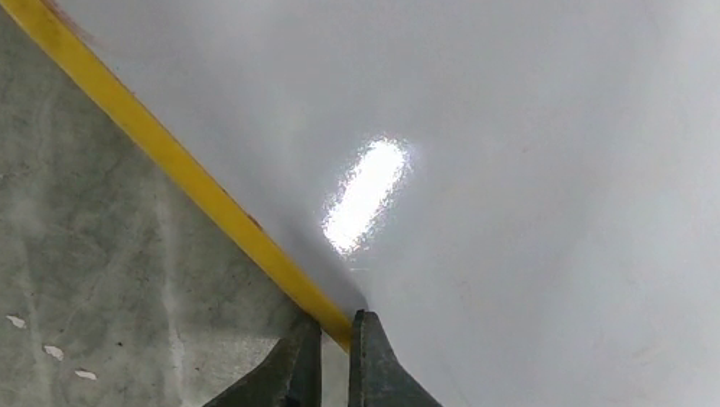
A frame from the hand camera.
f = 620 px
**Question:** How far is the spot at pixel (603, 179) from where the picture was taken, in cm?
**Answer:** The distance between the lens and the spot at pixel (603, 179) is 15.6 centimeters.

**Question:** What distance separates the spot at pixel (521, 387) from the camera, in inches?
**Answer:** From the viewpoint of this photo, the spot at pixel (521, 387) is 6.8 inches away.

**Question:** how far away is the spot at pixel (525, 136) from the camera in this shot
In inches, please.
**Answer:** The spot at pixel (525, 136) lies at roughly 5.8 inches from the camera.

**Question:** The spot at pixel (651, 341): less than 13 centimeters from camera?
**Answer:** No

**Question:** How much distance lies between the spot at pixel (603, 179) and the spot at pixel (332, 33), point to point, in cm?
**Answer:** A string stretched from the spot at pixel (603, 179) to the spot at pixel (332, 33) would measure 7.8 centimeters.

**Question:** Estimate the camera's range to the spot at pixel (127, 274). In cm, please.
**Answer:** From where the picture was taken, the spot at pixel (127, 274) is about 13.4 centimeters away.

